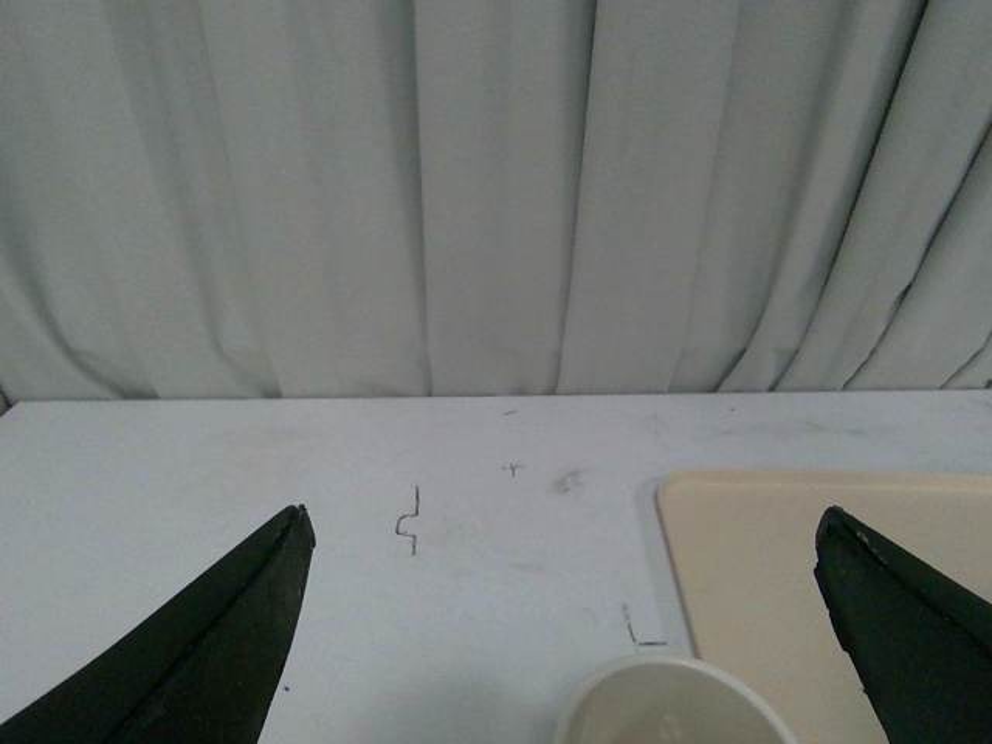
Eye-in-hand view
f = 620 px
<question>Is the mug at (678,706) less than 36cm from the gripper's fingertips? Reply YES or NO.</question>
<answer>YES.</answer>
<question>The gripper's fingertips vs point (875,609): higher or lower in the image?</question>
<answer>Higher.</answer>
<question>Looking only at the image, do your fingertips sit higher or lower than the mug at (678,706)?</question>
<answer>Higher.</answer>
